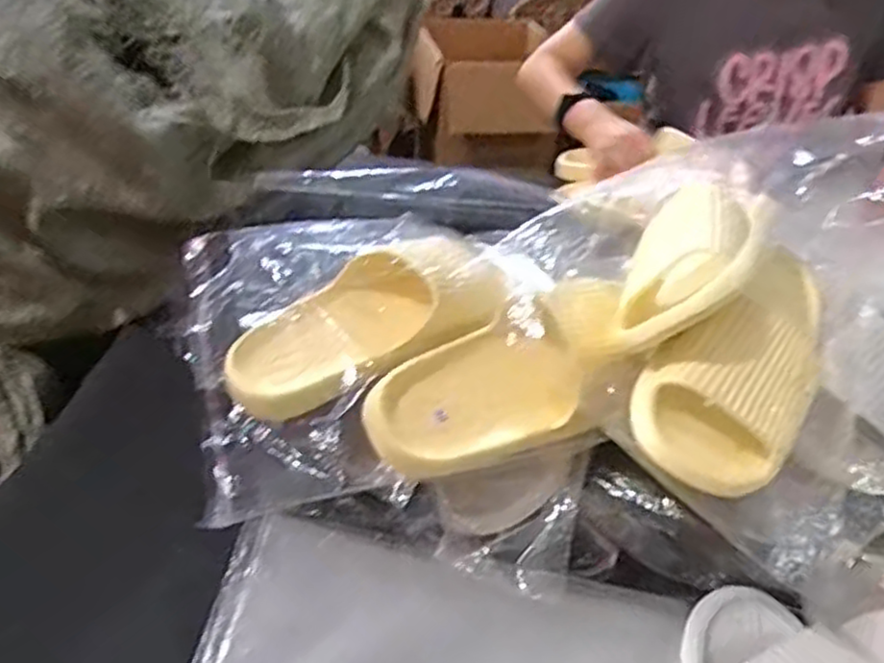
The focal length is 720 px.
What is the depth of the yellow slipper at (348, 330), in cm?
53.0
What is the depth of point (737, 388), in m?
0.459
